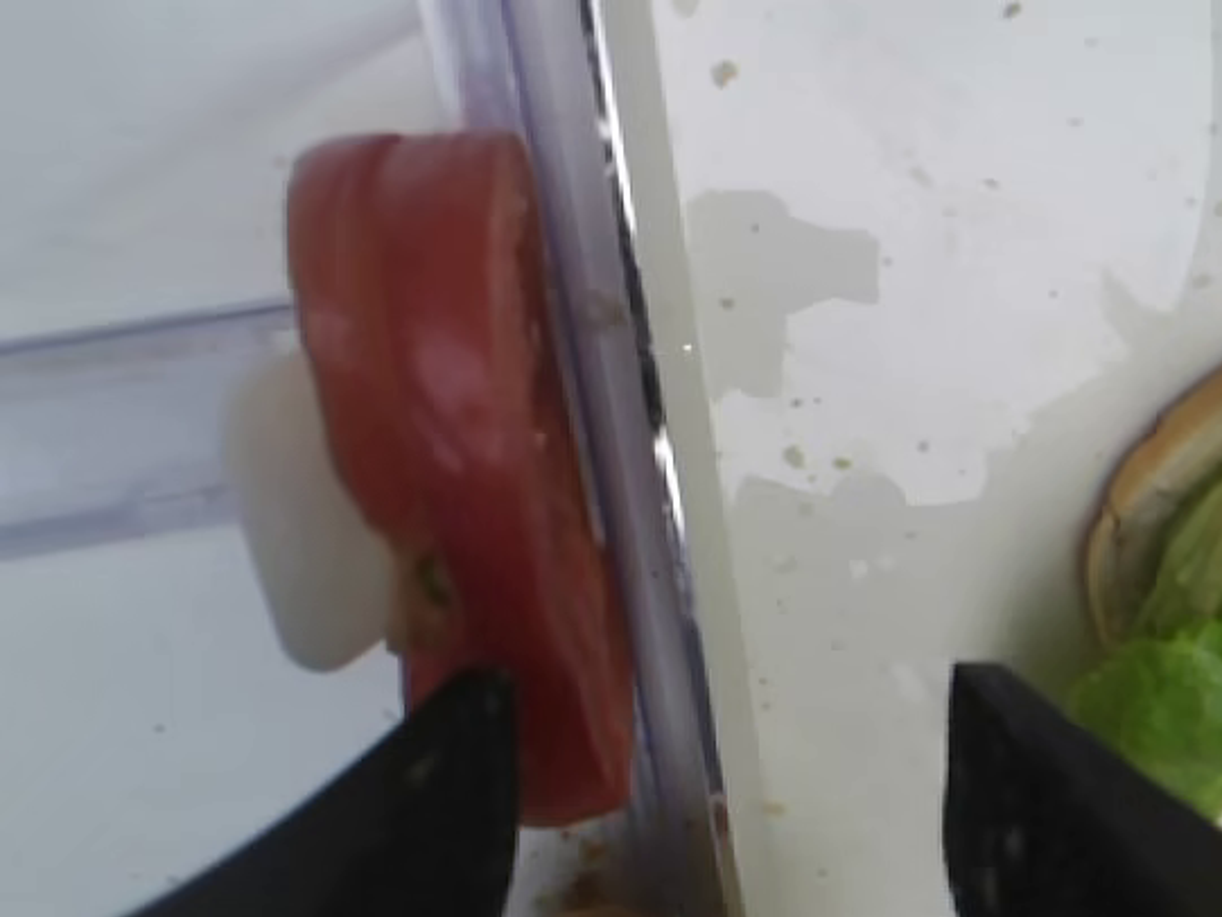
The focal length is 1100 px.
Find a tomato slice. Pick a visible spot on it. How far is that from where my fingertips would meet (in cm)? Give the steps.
Where the fingertips would meet: pixel (734, 743), depth ~ 12.1 cm
Tomato slice: pixel (414, 231), depth ~ 11.7 cm
Ahead = object depth - fingertip depth = 11.7 - 12.1 = -0.4 cm
Right of the fingertips ~ -3.4 cm
Down from the fingertips ~ -5.5 cm
Total distance = sqrt(ahead**2 + right**2 + down**2) = sqrt((-0.4)**2 + (-3.4)**2 + (-5.5)**2) = 6.5 cm
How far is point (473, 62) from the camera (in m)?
0.164
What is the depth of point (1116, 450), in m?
0.198
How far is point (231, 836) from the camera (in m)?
0.210
